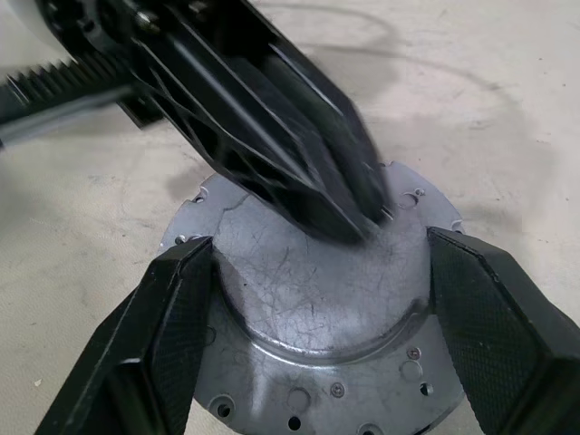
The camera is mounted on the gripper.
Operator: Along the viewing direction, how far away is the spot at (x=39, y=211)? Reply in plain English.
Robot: The spot at (x=39, y=211) appears at a camera distance of 14.9 centimetres.
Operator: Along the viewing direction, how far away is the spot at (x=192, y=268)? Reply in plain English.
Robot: The spot at (x=192, y=268) appears at a camera distance of 8.2 centimetres.
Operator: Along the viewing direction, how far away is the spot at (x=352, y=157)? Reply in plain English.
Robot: The spot at (x=352, y=157) appears at a camera distance of 9.1 centimetres.
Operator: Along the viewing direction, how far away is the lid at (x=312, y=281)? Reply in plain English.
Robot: The lid at (x=312, y=281) appears at a camera distance of 9.4 centimetres.
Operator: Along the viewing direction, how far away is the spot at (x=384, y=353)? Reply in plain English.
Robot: The spot at (x=384, y=353) appears at a camera distance of 8.5 centimetres.
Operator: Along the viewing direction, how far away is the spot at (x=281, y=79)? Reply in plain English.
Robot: The spot at (x=281, y=79) appears at a camera distance of 9.3 centimetres.
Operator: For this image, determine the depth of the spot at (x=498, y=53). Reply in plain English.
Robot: From the lens, the spot at (x=498, y=53) is about 19.0 centimetres away.
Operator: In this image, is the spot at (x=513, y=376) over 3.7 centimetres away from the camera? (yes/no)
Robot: yes
